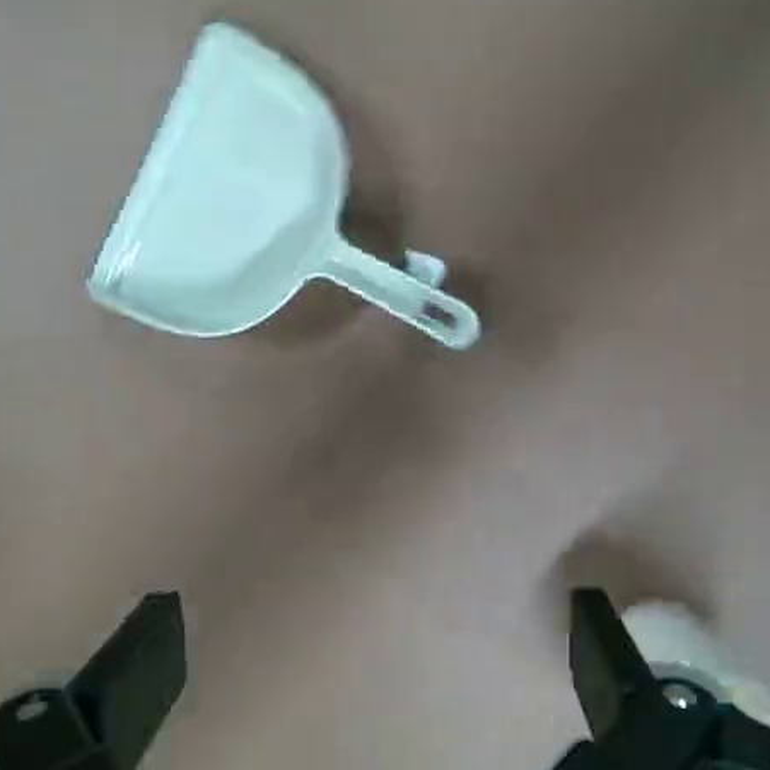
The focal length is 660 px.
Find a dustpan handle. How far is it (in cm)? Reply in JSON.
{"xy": [441, 316], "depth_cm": 47.7}
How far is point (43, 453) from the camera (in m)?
0.553
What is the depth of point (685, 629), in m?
0.561
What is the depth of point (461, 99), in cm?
52.6
